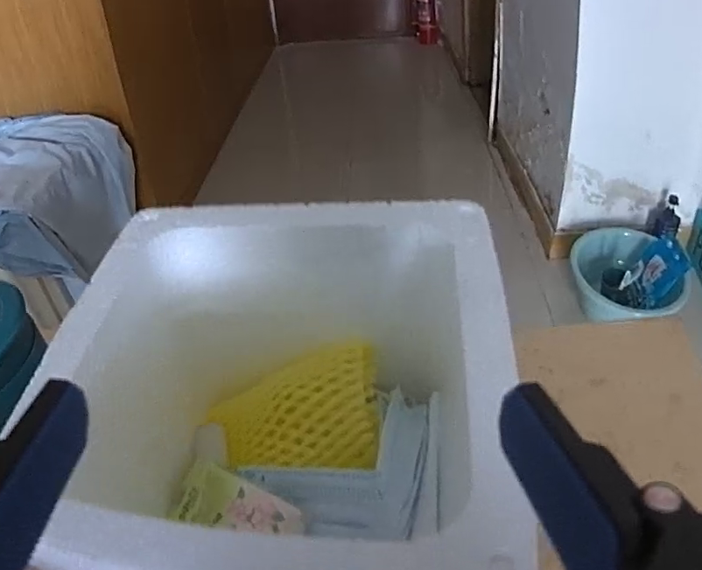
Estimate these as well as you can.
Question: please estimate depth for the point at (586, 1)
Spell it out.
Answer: One hundred nine centimetres

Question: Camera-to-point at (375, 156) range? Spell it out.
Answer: Two hundred twenty-two centimetres

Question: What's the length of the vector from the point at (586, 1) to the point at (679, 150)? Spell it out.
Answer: Fifty-six centimetres

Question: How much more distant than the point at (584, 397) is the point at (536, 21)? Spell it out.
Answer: One hundred eleven centimetres

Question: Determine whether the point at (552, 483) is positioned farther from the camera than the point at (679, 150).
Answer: No

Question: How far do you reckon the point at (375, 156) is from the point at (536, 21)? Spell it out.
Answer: Ninety-four centimetres

